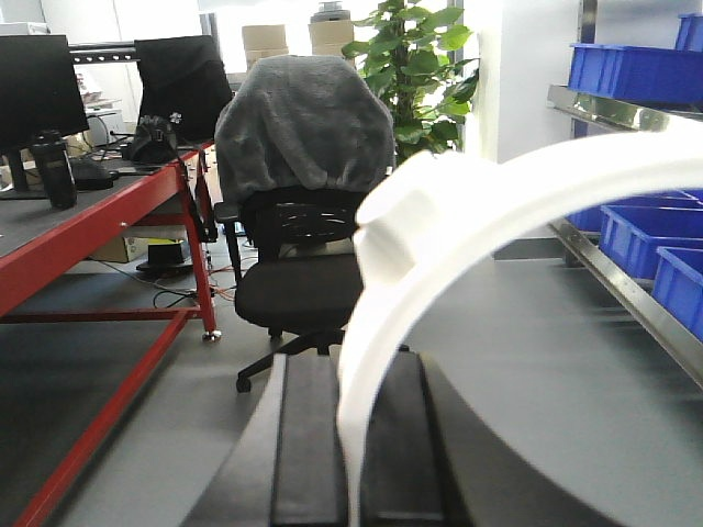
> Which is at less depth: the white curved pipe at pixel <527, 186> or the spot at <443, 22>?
white curved pipe at pixel <527, 186>
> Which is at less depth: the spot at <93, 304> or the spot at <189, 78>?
spot at <189, 78>
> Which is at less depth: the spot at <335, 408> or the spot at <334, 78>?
spot at <335, 408>
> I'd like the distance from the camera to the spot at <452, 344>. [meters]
2.10
